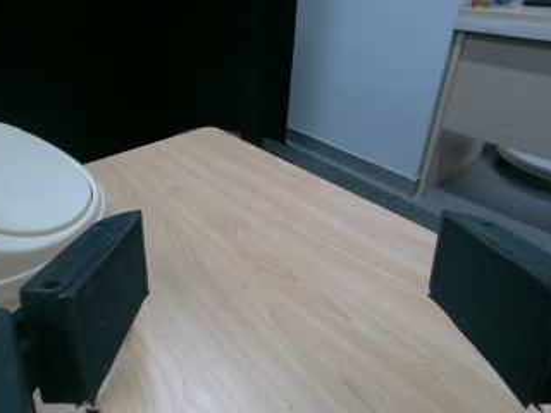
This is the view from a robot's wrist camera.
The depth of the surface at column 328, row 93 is 1.76 metres.
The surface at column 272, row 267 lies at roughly 0.41 metres from the camera.
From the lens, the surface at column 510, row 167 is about 1.88 metres away.
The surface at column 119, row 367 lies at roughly 0.31 metres from the camera.
